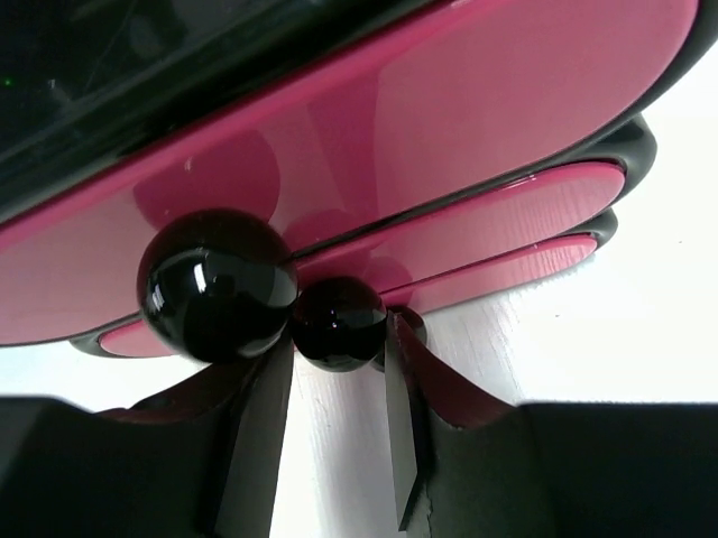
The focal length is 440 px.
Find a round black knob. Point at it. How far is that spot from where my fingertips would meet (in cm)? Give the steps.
Where the fingertips would meet: at (340, 324), depth ≈ 14.9 cm
Round black knob: at (215, 279), depth ≈ 7.6 cm
Forward = object depth − fingertip depth = 7.6 − 14.9 = -7.3 cm
Right of the fingertips ≈ -1.9 cm
Down from the fingertips ≈ -1.6 cm
Total distance = √(forward² + right² + down²) = √((-7.3)² + (-1.9)² + (-1.6)²) = 7.7 cm
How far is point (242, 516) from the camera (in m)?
0.08
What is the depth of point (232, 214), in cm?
8.1
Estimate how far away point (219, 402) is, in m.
0.07
